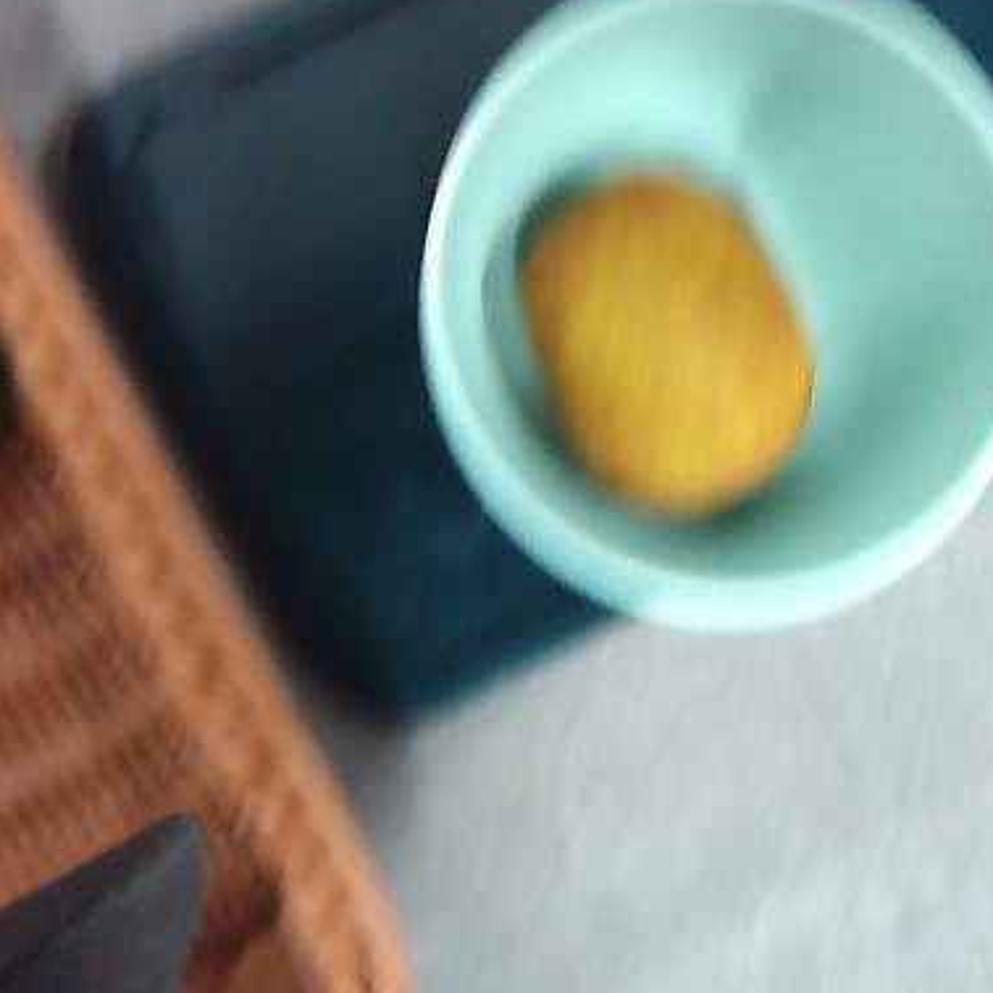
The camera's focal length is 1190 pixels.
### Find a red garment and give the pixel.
I can't see the red garment here.

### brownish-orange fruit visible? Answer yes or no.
yes

